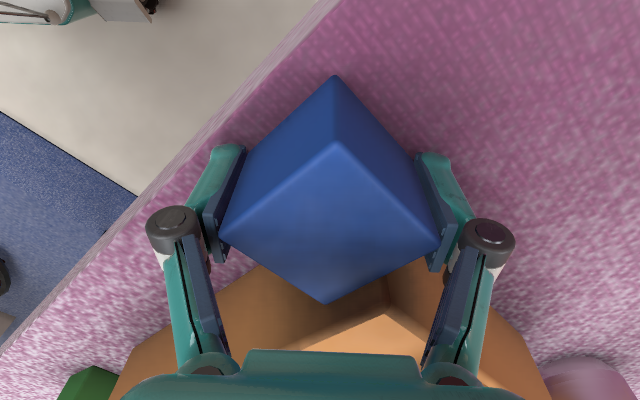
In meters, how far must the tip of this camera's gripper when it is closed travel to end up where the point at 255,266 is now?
0.08

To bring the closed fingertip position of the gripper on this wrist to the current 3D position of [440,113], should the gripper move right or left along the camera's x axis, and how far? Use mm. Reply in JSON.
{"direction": "right", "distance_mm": 42}

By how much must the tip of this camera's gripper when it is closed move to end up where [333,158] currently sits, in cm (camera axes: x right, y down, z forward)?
(0.0, -0.4, -5.6)

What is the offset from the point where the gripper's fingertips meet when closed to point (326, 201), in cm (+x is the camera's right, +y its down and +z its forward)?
(-0.2, 0.7, -4.7)

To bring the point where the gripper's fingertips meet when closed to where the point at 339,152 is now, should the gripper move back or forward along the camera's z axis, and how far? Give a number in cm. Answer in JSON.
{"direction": "back", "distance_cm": 5.7}

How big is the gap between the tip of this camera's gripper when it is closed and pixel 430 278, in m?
0.06

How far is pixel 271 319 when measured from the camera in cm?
14.2

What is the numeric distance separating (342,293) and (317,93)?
71 mm

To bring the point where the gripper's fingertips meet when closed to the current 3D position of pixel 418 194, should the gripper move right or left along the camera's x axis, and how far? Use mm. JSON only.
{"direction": "right", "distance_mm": 29}

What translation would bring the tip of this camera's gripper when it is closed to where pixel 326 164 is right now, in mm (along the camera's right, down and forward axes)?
(-2, -2, -55)

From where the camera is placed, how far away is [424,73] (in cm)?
11.6

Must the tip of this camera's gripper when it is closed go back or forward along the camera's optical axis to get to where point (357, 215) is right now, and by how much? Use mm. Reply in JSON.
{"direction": "back", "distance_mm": 44}

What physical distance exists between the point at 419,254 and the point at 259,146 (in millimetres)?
72

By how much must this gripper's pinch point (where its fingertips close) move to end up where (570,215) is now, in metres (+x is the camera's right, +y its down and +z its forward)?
(0.115, 0.014, 0.019)

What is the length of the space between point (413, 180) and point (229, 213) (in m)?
0.06

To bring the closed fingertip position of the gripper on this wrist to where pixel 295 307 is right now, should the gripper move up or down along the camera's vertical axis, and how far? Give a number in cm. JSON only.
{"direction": "down", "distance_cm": 5.1}

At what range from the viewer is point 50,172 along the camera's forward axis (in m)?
1.16

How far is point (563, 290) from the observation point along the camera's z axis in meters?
0.19

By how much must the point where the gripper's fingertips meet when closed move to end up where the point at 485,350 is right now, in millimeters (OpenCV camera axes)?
(72, 75, 13)

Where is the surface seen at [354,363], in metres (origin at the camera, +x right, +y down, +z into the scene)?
(0.006, 0.030, 0.060)
